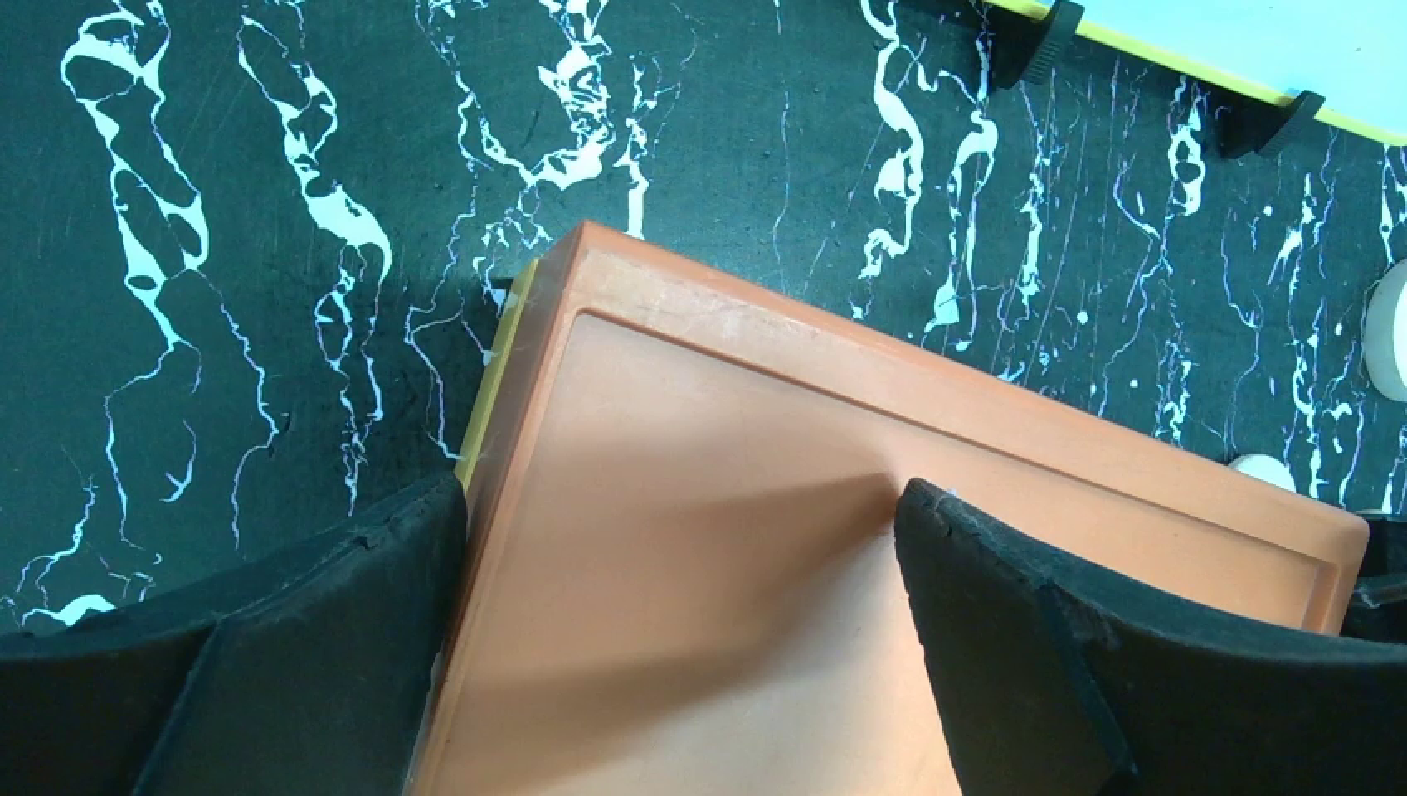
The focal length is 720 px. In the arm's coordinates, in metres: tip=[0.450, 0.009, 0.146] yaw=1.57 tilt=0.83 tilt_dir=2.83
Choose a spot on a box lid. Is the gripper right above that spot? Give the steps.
Box lid: at (798, 548)
Spot straight below the gripper: (679, 490)
Gap right in the image ~ 0.021 m
Gap up in the image ~ -0.011 m
Image right, in the arm's axes = (cos(yaw), sin(yaw)) = (cos(1.57), sin(1.57)) = (0.001, 1.000)
Image up, in the arm's axes = (-sin(yaw), cos(yaw)) = (-1.000, 0.001)
Move = gap right * image right + gap up * image up = 0.021 * (0.001, 1.000) + (-0.011) * (-1.000, 0.001) = (0.011, 0.021) m
Goal = tip + move = (0.450, 0.009) + (0.011, 0.021) = (0.461, 0.030) m
Length of the move = sqrt(0.011**2 + 0.021**2) = 0.024 m
Lined up (within 0.02 m)? 0.024 >= 0.02, so no
